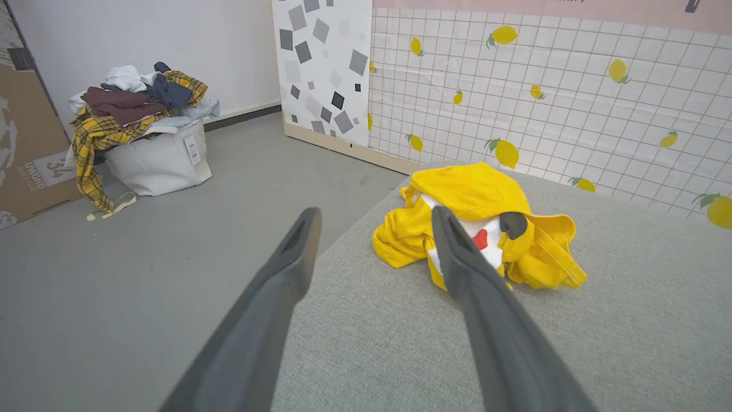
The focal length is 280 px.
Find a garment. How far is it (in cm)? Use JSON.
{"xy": [128, 106], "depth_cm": 88.0}
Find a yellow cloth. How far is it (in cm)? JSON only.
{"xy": [471, 187], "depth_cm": 28.1}
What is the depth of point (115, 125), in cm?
87.1
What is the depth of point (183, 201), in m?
1.074
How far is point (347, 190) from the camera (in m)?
1.153
